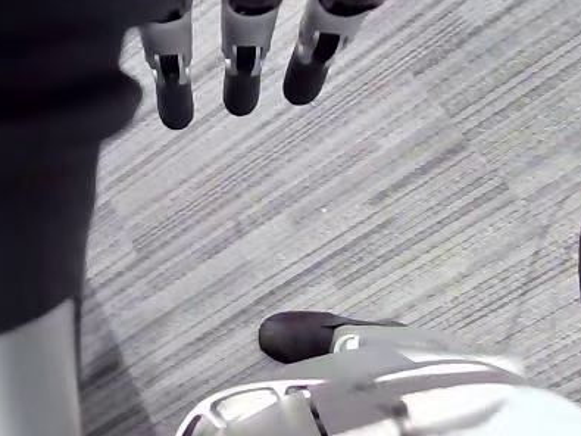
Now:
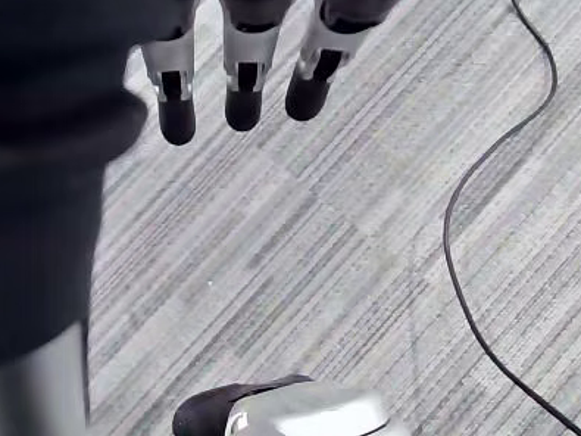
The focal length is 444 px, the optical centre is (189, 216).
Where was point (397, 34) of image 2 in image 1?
out of view
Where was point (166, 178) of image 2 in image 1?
hidden
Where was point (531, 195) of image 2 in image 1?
out of view
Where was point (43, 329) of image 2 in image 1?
on the gripper
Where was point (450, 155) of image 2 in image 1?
out of view
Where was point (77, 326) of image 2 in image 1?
on the gripper
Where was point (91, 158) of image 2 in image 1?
on the gripper
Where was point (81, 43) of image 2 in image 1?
on the gripper
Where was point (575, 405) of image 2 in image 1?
out of view
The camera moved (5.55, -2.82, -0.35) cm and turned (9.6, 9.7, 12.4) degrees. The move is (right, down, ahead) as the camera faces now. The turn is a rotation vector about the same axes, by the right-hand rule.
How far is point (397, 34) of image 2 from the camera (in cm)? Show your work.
In image 1: out of view, so can't triangulate
Estimated depth ≈ 65.0 cm
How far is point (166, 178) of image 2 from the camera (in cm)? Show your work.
In image 1: hidden, so can't triangulate
Estimated depth ≈ 68.7 cm
